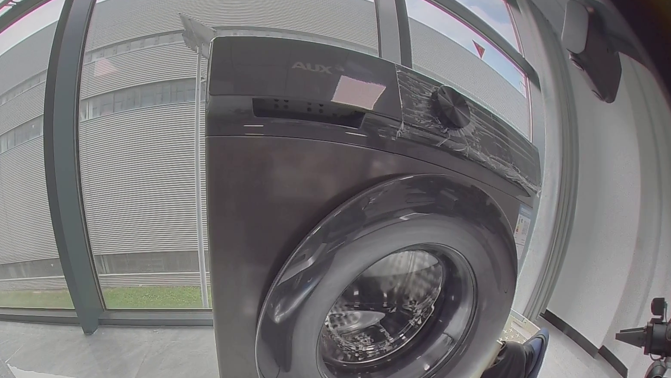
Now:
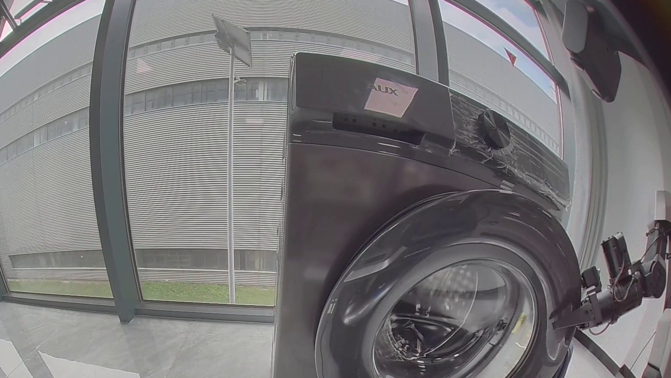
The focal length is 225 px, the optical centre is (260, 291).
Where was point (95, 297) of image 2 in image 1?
[59, 308]
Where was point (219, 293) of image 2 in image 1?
[182, 298]
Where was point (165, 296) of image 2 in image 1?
[128, 304]
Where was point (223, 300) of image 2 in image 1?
[187, 305]
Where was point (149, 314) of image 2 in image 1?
[113, 324]
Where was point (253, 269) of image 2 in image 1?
hidden
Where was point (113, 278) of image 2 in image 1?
[73, 288]
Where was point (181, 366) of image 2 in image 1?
[144, 377]
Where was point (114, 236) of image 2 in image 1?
[72, 245]
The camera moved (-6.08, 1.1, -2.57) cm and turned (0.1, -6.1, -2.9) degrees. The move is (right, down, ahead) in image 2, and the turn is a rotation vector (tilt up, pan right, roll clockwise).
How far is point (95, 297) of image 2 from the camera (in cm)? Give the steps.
In image 1: (59, 308)
Lens distortion: too large to triangulate
Estimated depth: about 121.1 cm
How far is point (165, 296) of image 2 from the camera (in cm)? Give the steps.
In image 1: (128, 304)
Lens distortion: too large to triangulate
Estimated depth: about 120.3 cm
